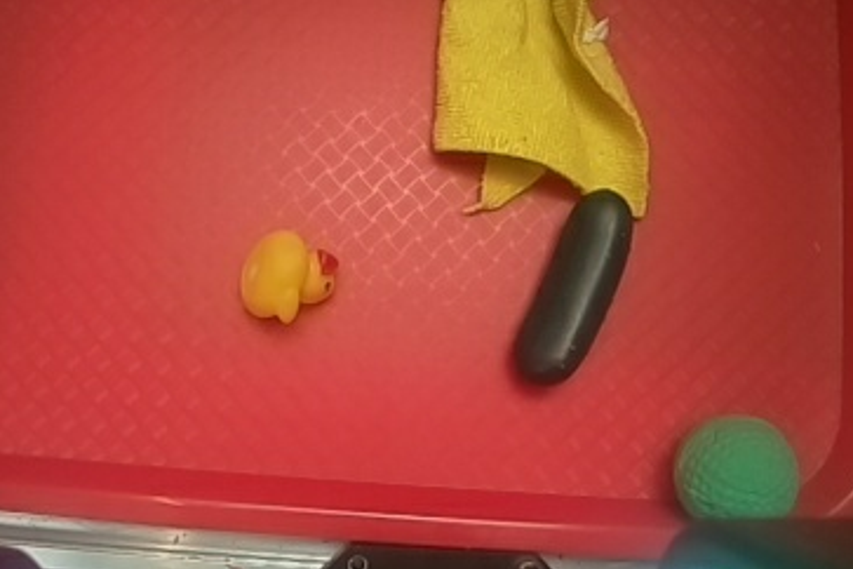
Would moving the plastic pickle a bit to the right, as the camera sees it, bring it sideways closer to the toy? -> no
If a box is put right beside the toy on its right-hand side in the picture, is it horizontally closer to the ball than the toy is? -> yes
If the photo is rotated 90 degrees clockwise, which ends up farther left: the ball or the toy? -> the ball
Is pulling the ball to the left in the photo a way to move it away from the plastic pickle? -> no
